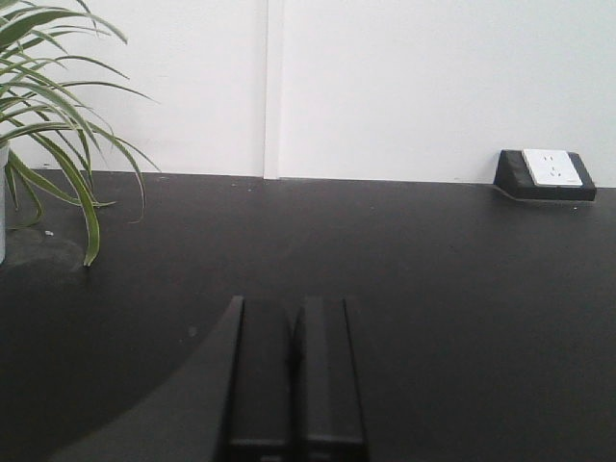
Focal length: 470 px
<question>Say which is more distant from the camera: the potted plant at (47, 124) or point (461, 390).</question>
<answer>The potted plant at (47, 124) is further away.</answer>
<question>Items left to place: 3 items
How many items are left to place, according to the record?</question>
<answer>3 items</answer>
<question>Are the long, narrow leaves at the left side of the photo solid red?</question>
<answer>No, the leaves are green with pale markings.</answer>
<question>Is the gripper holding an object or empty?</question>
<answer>It appears empty.</answer>
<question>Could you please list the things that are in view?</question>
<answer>A plant with long narrow leaves, a dark tabletop, a white wall, a black unit with a light panel of sockets, and the dark gripper fingers are in view.</answer>
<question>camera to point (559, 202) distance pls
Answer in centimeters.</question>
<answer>Somewhere near 81.7cm.</answer>
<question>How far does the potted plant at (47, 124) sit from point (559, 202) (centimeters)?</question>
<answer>About 77.8cm, straight-line.</answer>
